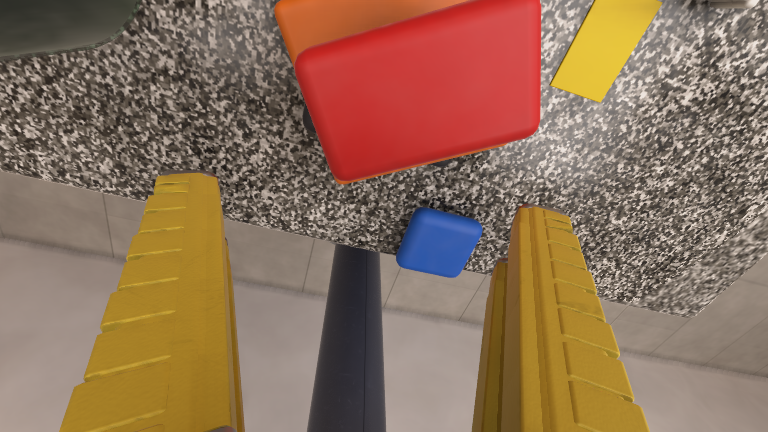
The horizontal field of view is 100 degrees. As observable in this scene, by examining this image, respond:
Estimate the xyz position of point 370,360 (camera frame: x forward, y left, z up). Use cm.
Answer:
(68.1, 2.8, -30.1)

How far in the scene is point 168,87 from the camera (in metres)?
0.315

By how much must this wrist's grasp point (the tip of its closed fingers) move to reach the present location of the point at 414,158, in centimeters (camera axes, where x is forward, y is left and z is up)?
(0.3, -2.0, 3.2)

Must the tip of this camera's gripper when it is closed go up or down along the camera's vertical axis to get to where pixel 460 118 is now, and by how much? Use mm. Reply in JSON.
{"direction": "up", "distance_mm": 48}

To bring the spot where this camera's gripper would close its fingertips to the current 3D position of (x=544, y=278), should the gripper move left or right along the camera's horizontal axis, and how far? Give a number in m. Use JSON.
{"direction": "right", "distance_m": 0.054}

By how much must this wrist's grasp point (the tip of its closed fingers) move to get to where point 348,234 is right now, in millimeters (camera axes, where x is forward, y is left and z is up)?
(267, 39, -17)

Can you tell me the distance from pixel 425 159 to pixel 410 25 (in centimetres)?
5.4

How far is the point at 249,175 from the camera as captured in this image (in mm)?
366

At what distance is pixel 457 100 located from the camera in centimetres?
13.6

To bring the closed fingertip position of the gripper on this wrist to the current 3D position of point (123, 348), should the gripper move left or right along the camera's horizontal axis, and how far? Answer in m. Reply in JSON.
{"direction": "left", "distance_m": 0.043}

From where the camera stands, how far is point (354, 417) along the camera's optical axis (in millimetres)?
572

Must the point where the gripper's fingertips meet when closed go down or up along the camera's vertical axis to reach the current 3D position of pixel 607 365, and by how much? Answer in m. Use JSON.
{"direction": "down", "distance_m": 0.027}

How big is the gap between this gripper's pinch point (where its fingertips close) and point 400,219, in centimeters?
25.9

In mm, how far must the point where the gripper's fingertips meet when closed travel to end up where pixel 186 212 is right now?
72

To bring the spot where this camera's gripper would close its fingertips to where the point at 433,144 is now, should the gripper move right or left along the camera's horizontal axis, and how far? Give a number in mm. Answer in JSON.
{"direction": "right", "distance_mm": 28}

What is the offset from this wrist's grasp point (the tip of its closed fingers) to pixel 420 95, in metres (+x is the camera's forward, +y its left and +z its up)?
(-0.012, -0.021, 0.056)

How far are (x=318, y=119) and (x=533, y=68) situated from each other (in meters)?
0.090

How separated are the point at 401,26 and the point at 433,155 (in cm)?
5.3

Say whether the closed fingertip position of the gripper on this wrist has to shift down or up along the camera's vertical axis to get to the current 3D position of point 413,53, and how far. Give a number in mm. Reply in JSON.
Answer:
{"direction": "up", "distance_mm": 69}

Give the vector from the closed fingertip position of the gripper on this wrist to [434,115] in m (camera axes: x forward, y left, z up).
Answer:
(-0.008, -0.028, 0.049)
